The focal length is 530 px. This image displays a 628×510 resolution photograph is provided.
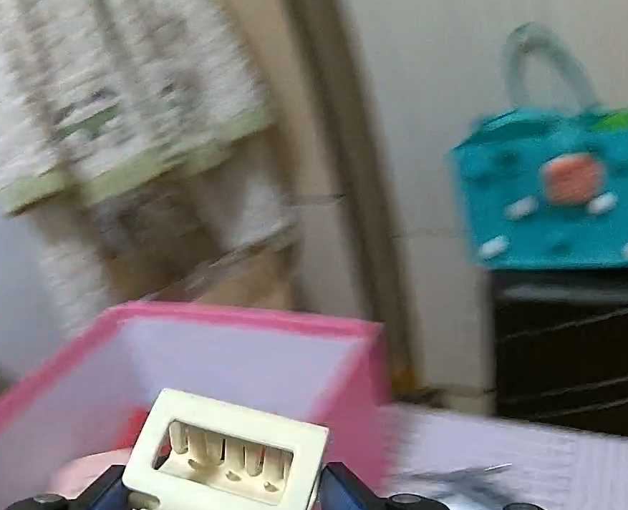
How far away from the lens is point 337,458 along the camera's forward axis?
0.817 ft

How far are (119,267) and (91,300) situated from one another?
0.503 metres

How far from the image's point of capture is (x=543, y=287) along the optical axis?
29.39 inches

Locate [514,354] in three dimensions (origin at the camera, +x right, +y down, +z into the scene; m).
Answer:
(0.320, 0.143, 0.791)

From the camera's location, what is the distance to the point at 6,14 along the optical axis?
2.441 ft

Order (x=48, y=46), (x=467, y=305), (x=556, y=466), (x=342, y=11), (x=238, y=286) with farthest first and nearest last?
(x=238, y=286) > (x=467, y=305) > (x=342, y=11) > (x=48, y=46) > (x=556, y=466)

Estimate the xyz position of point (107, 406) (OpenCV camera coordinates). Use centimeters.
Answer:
(-15.4, 11.2, 36.8)

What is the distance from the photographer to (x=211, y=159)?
1075mm

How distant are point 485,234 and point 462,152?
133 millimetres

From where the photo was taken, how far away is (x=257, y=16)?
109.7cm

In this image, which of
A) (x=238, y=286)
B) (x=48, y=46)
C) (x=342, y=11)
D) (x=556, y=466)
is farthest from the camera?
(x=238, y=286)

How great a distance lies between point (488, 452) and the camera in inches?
12.65

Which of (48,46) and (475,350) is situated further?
(475,350)

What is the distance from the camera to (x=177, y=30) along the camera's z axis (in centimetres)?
99.9

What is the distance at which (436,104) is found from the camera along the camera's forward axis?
91.7 centimetres

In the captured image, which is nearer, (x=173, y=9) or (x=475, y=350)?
(x=173, y=9)

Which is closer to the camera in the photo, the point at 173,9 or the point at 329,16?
the point at 329,16

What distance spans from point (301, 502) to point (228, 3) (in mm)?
1186

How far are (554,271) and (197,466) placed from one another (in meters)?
0.755

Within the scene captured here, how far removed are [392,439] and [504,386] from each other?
1.790 ft

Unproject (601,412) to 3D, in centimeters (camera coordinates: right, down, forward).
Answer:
(48.1, 22.8, 75.4)

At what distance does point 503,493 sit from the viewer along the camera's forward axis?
0.288m

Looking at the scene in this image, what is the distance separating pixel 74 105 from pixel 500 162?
0.697 m
